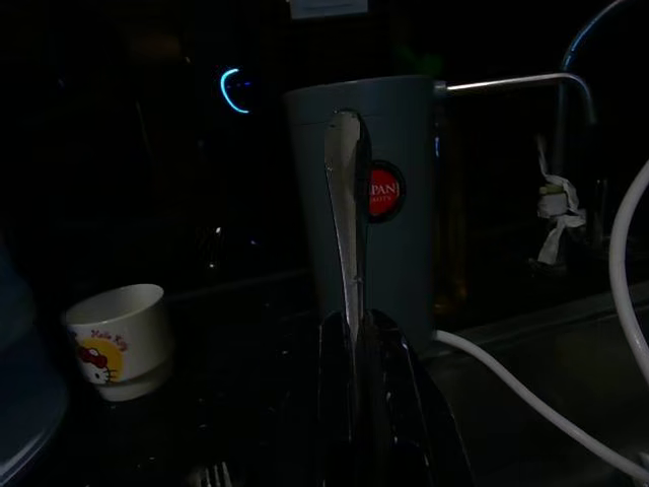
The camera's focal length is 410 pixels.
At what distance from the camera does the grey canister at (x=390, y=194) appear?
=> ~0.328 m
Tell me: the spot at (x=355, y=163) or the spot at (x=382, y=393), which is nearer the camera?
=> The spot at (x=382, y=393)
the depth at the spoon at (x=345, y=202)?
=> ~0.109 m
Estimate how far from the lens the spot at (x=411, y=119) is.
=> ~0.320 m
Okay, the spot at (x=339, y=154) versus the spot at (x=355, y=336): which one's closer to the camera?
=> The spot at (x=355, y=336)
How far do you reckon the spot at (x=355, y=163) is from the spot at (x=355, y=336)?
=> ~0.049 m
Find the depth of the spot at (x=369, y=400).
=> ~0.074 m
